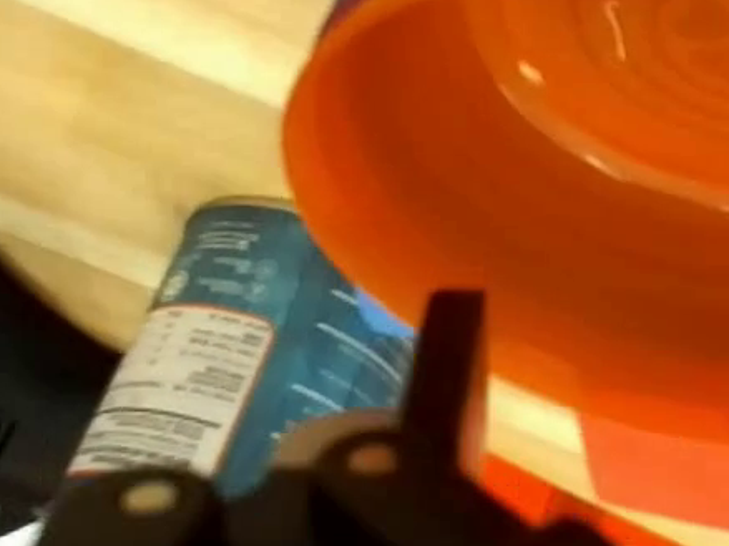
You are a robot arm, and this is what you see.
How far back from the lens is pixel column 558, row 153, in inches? 8.1 inches
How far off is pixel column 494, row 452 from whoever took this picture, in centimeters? 43.3 centimeters
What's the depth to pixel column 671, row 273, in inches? 8.2 inches
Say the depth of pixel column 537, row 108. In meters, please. 0.203 meters
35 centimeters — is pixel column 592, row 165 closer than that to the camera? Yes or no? yes
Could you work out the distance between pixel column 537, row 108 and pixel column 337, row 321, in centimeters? 11.9 centimeters
